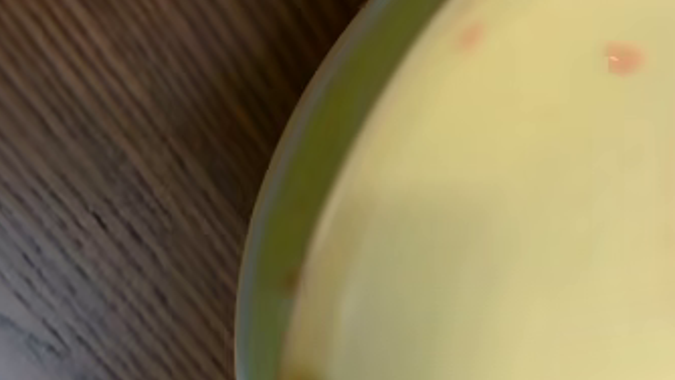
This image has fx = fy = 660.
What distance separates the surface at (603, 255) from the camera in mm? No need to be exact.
141
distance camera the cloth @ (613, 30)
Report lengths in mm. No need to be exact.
Cloth not visible
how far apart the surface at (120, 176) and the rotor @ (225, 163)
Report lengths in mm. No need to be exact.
Not found
